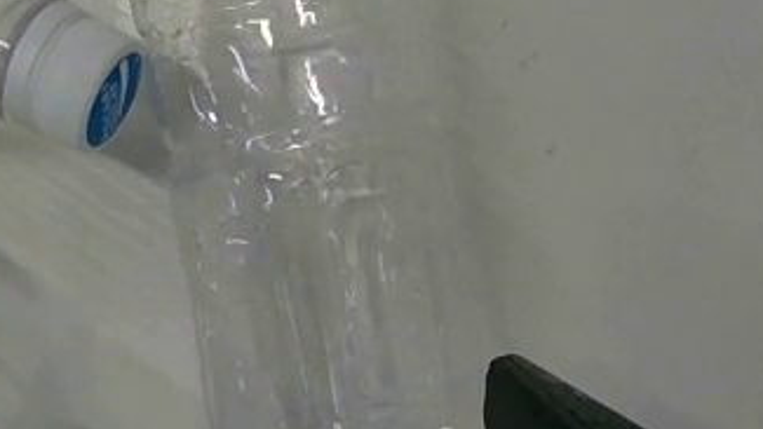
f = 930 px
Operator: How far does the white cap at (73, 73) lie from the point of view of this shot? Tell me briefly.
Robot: Roughly 20.8 centimeters.
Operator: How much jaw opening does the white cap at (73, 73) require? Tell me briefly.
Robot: Just about 3.0 centimeters.
